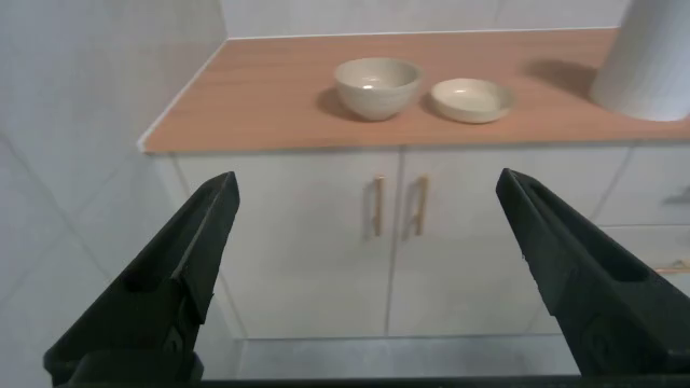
depth reading for point column 368, row 126 (centimetres): 58.3
the bench at column 248, row 97 depth estimate (centimetres): 66.5
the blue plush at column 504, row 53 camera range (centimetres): blue plush not visible
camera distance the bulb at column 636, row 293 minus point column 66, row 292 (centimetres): no bulb visible
